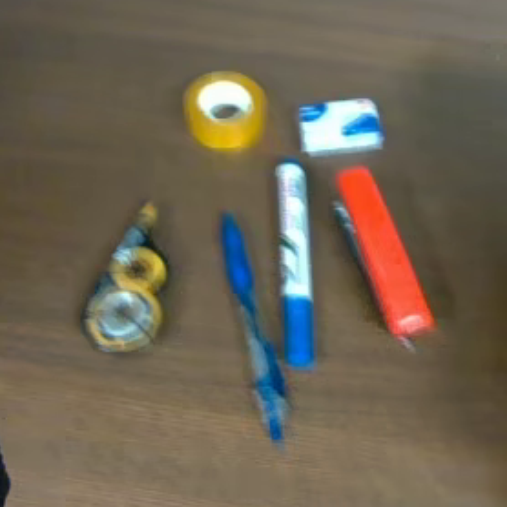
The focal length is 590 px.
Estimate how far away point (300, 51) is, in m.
0.463
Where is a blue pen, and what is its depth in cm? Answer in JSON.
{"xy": [269, 389], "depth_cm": 31.9}
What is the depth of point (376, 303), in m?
0.357
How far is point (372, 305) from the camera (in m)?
0.357
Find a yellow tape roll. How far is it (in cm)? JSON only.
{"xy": [223, 95], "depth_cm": 41.1}
